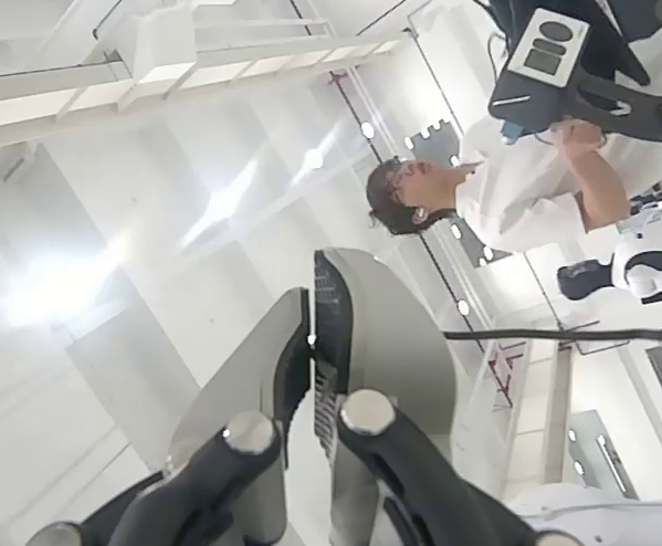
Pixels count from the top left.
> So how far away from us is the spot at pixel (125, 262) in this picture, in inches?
150.4
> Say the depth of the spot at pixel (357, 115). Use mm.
6488
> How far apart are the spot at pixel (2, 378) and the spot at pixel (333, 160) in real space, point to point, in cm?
422.3
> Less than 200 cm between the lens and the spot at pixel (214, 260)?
Nope.
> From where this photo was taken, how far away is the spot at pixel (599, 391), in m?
5.448
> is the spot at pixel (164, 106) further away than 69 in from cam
Yep.
